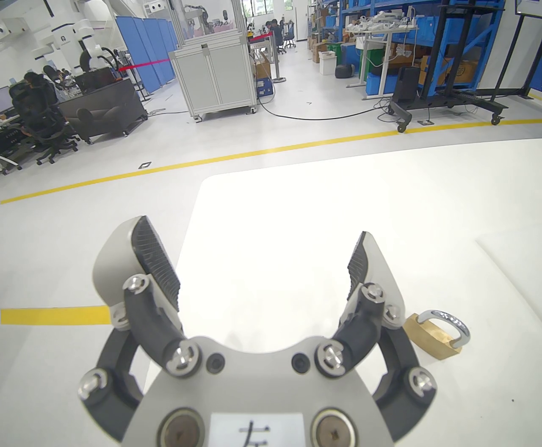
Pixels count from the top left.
From the look of it, the spot at pixel (428, 94) is 2.064 meters from the camera.
The range from the camera to the table @ (339, 202) is 0.350 meters.
Along the viewing axis, the spot at pixel (93, 176) lies beyond the padlock @ (436, 336) by 2.074 meters.
In this image, the spot at pixel (214, 58) is behind the spot at pixel (326, 292) by roughly 2.213 meters.
The photo places the spot at pixel (185, 246) at a depth of 0.334 meters.
The estimated distance from the spot at pixel (428, 94) to the padlock @ (436, 336) is 2.930 meters.
